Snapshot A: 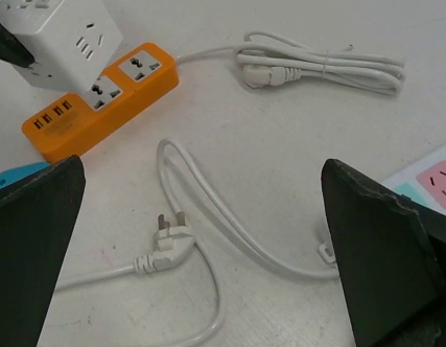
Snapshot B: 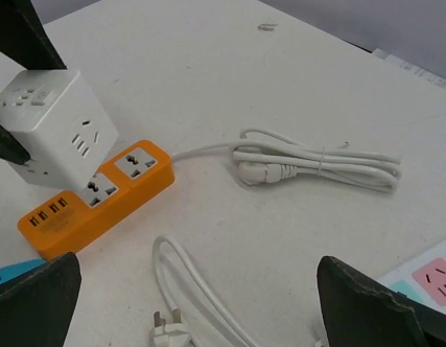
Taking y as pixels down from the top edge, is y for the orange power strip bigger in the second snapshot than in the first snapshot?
yes
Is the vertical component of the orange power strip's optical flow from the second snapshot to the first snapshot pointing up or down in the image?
up
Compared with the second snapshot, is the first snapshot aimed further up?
no
